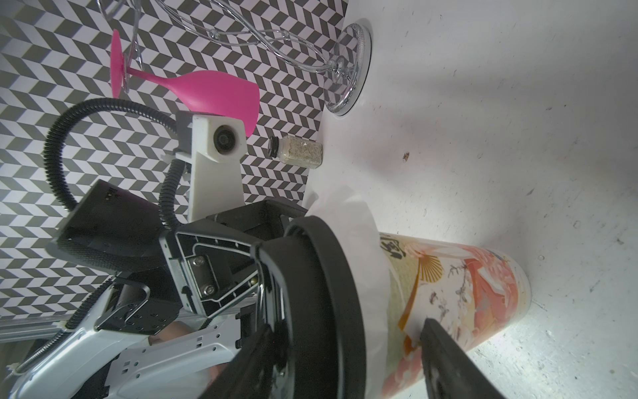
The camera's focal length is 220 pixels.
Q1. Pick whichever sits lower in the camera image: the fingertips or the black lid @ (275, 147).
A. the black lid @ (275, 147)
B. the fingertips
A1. B

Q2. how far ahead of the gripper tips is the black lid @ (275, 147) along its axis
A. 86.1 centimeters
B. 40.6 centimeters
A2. B

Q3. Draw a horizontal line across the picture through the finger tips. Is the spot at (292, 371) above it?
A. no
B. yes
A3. A

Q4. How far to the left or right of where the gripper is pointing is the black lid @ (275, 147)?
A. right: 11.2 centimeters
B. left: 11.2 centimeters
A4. B

